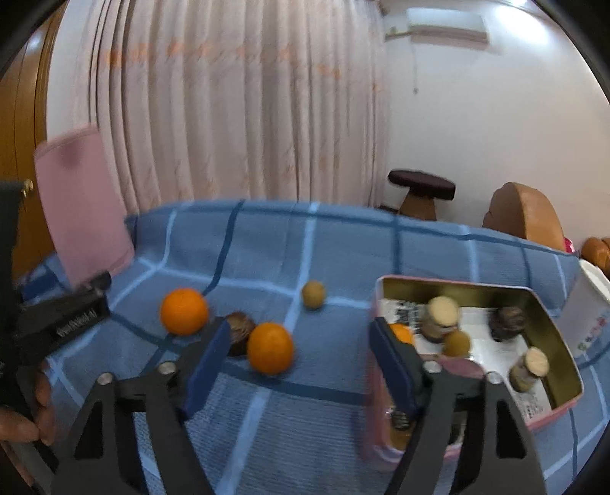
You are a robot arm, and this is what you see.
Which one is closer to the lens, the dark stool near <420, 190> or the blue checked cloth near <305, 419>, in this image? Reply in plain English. Between the dark stool near <420, 190> and the blue checked cloth near <305, 419>, the one that comes first in depth is the blue checked cloth.
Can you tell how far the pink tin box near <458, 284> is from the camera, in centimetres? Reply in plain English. The distance between the lens and the pink tin box near <458, 284> is 18.4 centimetres.
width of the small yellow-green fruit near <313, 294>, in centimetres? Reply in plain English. Measured across, the small yellow-green fruit near <313, 294> comes to 2.4 centimetres.
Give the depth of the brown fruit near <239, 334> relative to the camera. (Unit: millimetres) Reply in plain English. The camera is separated from the brown fruit near <239, 334> by 177 millimetres.
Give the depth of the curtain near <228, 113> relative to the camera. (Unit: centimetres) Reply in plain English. Looking through the camera, the curtain near <228, 113> is about 93.2 centimetres away.
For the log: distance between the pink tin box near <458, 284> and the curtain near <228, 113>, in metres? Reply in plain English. As the crow flies, the pink tin box near <458, 284> to the curtain near <228, 113> is 1.156 metres.
